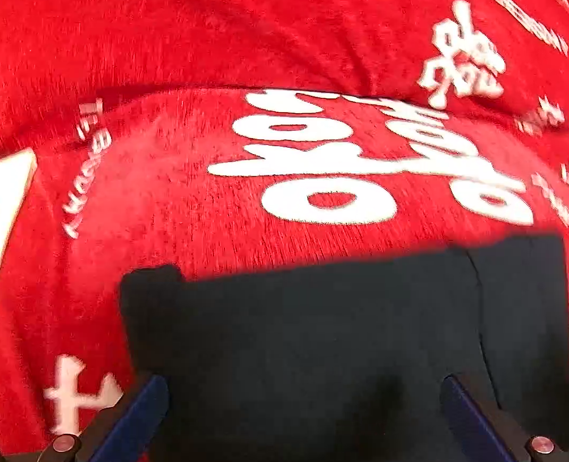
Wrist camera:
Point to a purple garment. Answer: I don't see a purple garment.
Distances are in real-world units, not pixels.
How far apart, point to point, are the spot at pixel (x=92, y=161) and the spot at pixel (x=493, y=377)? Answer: Approximately 45.6 centimetres.
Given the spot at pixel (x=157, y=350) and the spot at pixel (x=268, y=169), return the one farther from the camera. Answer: Probably the spot at pixel (x=268, y=169).
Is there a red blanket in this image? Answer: yes
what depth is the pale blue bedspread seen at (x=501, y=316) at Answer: I can't see the pale blue bedspread here.
